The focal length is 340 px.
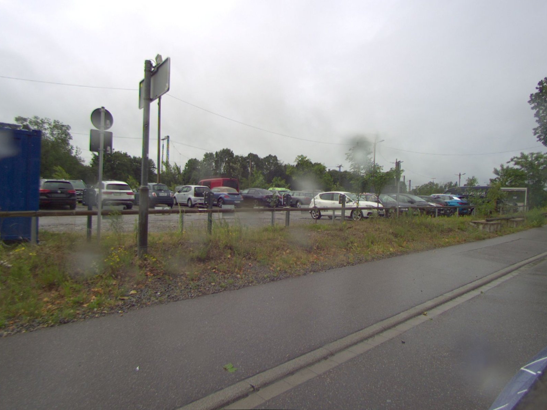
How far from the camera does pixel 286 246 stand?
25.0 ft

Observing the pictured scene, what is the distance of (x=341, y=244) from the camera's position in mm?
8515

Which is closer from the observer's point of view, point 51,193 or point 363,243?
point 363,243

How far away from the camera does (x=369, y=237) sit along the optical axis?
367 inches

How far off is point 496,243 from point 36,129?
522 inches

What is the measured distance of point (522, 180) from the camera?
36.8 m

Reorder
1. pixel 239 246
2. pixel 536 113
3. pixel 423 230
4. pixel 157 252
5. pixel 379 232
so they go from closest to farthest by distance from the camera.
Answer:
pixel 157 252 < pixel 239 246 < pixel 379 232 < pixel 423 230 < pixel 536 113

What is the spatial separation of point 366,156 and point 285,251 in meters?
7.07

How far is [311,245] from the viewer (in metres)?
8.02

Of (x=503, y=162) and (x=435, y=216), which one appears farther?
(x=503, y=162)

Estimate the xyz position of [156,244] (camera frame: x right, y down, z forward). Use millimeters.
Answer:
(-2111, 689, 6038)

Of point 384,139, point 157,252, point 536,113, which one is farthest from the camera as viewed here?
point 536,113

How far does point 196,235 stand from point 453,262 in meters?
5.88

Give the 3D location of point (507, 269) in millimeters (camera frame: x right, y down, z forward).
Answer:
(4955, 1312, 7438)

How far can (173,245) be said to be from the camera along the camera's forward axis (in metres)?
6.10

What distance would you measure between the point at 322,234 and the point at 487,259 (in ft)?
13.2

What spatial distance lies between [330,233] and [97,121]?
19.9ft

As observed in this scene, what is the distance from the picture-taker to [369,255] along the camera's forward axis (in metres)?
8.00

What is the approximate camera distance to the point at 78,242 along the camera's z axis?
6556 millimetres

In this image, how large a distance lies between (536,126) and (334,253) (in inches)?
2757

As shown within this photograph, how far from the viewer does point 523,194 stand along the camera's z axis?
3358 cm

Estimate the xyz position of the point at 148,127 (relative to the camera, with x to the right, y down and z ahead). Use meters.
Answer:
(-2.16, -1.29, 5.76)
